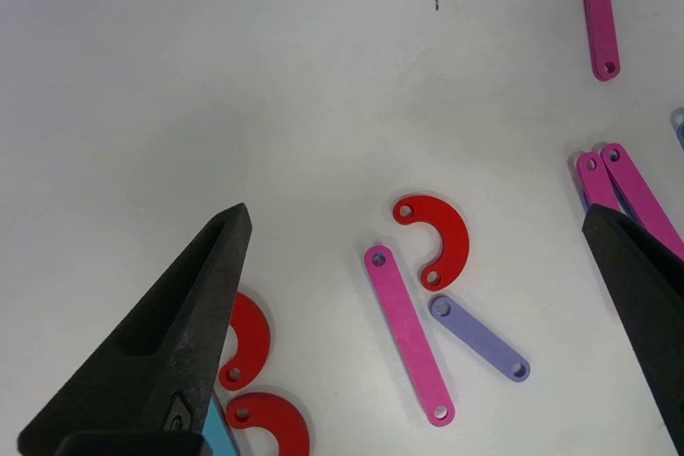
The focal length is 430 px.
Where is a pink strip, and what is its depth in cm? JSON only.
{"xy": [381, 265], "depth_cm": 29.4}
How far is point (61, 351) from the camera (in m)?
0.277
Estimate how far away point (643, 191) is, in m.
0.319
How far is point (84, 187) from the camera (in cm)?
28.4
